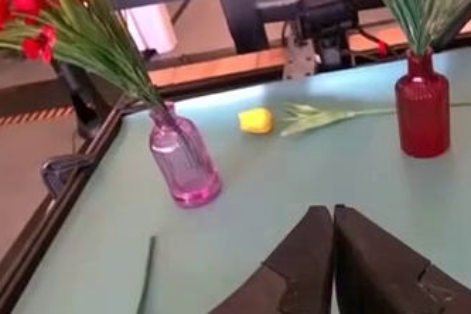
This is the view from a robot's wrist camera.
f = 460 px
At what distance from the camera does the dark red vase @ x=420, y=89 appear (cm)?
49.7 centimeters.
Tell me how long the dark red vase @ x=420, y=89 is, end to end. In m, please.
0.120 meters.
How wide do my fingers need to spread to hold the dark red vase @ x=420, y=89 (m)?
0.057 meters.
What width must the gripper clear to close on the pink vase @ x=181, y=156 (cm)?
5.7 centimeters.
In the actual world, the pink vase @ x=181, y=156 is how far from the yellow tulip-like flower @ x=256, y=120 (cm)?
15.3 centimeters.
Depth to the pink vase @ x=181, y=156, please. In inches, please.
20.3 inches.
